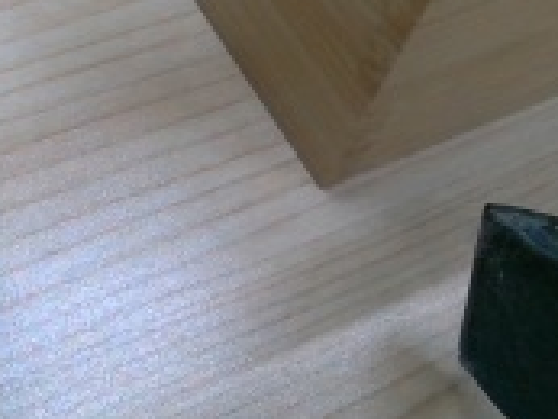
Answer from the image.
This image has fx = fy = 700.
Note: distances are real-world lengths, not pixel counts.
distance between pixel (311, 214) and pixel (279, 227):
6 mm
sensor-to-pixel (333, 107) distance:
114 mm
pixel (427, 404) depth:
110 mm
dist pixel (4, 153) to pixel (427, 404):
79 mm
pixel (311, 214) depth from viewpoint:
121 mm
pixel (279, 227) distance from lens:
119 mm
